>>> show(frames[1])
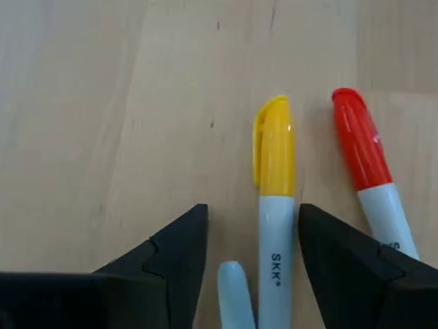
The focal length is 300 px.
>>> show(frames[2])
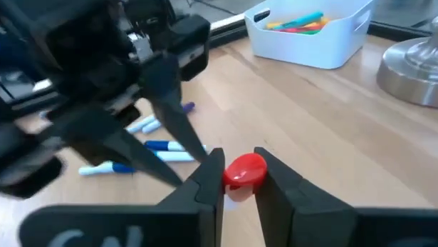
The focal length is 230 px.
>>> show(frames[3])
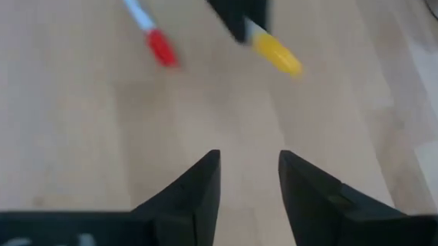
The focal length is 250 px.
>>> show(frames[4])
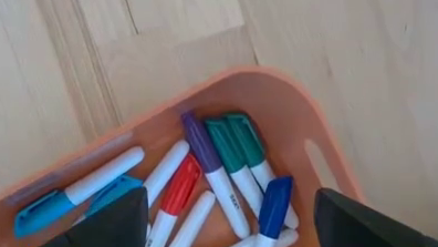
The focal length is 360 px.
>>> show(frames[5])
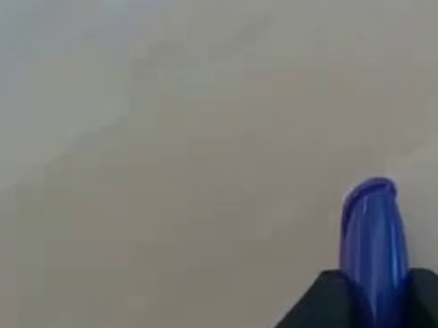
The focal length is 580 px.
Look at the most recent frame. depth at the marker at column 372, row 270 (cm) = 9.5
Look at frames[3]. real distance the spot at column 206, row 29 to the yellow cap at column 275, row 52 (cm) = 12.8
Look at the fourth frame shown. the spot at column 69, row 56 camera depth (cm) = 21.7
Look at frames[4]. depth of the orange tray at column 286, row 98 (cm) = 17.3
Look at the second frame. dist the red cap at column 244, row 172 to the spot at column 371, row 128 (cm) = 26.1
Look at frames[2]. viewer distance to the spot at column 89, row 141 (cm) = 14.6
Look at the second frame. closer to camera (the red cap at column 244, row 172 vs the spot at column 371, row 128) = red cap at column 244, row 172
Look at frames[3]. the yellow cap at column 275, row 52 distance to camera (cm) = 13.9
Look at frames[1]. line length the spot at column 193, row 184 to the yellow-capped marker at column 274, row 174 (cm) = 3.1
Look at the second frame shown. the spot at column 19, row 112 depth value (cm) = 47.2
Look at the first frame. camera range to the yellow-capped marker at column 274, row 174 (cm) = 10.2
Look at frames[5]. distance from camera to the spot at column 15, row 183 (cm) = 14.1
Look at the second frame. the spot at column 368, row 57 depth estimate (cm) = 39.4
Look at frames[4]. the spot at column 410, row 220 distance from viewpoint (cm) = 26.6
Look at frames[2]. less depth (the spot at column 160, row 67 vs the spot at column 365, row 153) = spot at column 160, row 67
